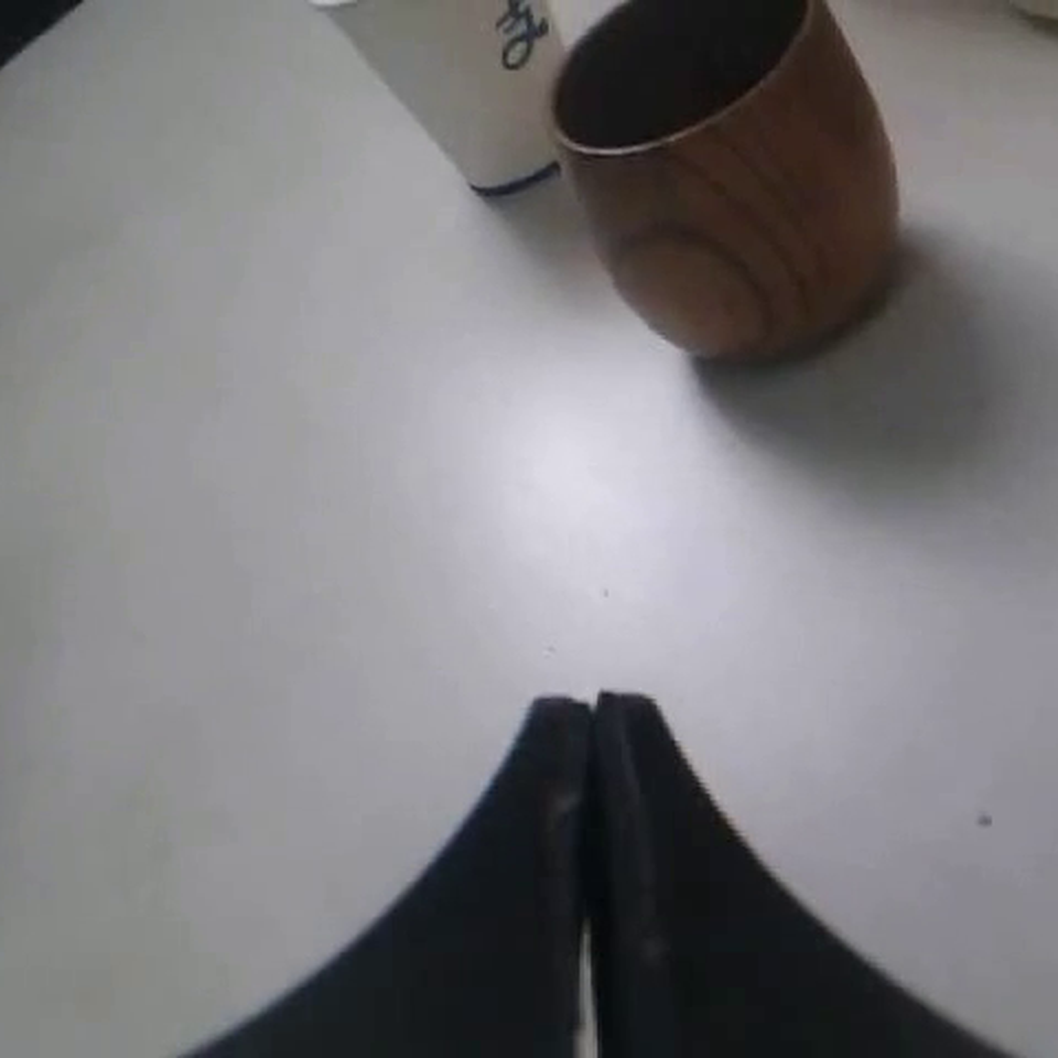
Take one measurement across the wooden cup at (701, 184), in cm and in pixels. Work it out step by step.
Real size ~ 7.1 cm
Opposite edges: (591, 231), (879, 109)
Size in pixels = sqrt((879 - 591)**2 + (231 - 109)**2) = 313 px
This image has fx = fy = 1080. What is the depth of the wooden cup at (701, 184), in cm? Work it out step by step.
Depth = focal length * real size / size in pixels = 1080 * 7.1 / 313 = 24.5 cm
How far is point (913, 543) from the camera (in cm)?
23.6
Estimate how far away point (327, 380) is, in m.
0.372
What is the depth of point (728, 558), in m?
0.255
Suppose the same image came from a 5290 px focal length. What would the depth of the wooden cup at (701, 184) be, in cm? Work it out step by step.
Depth = focal length * real size / size in pixels = 5290 * 7.1 / 313 = 120.0 cm
